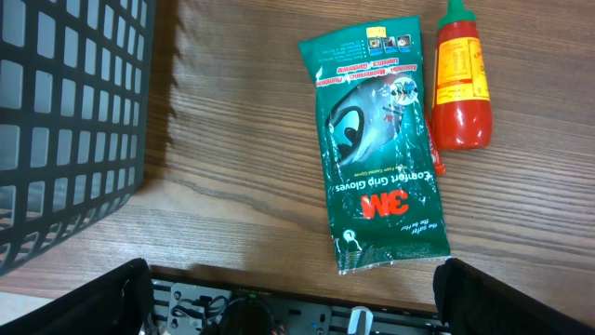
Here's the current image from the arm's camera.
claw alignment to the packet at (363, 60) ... 7.3 centimeters right, 3.2 centimeters up
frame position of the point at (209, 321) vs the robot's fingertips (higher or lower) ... lower
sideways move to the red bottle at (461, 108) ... 17.6 centimeters right
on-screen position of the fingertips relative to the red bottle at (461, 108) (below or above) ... below
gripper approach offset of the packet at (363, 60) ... 28.8 centimeters
